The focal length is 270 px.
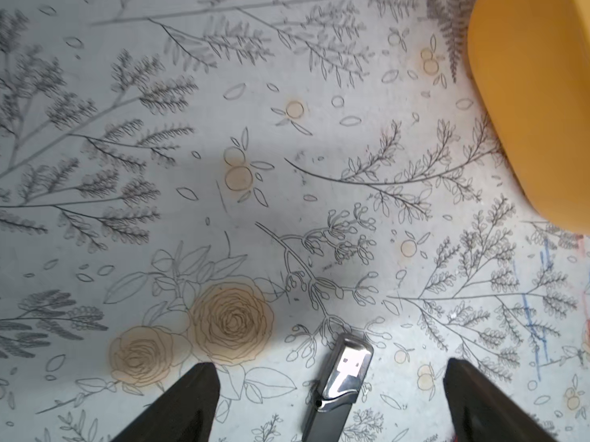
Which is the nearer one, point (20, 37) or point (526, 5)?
point (526, 5)

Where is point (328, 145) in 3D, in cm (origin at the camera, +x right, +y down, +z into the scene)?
(1.8, -3.6, 13.6)

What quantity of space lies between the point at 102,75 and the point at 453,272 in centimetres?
19.3

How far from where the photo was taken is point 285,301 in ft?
0.45

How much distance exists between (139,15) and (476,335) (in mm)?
226

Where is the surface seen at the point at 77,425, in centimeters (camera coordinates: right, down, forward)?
(-9.4, 8.4, 13.2)

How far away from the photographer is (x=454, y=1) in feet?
0.45

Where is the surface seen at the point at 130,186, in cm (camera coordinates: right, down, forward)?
(-7.2, -1.5, 13.1)

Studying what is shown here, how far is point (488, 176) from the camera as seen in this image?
14.1 centimetres

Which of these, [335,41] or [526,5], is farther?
[335,41]

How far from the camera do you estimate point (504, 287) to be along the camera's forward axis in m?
0.14

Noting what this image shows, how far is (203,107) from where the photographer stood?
132 millimetres

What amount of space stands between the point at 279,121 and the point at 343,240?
0.06 metres

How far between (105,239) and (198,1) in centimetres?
11.0

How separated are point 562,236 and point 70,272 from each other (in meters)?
0.26

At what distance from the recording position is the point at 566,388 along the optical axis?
14.8 centimetres

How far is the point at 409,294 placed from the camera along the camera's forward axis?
0.460 ft

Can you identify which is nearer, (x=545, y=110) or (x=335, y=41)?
(x=545, y=110)

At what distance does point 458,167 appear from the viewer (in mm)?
140

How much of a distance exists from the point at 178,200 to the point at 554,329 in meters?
0.22

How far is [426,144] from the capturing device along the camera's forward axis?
0.455 feet
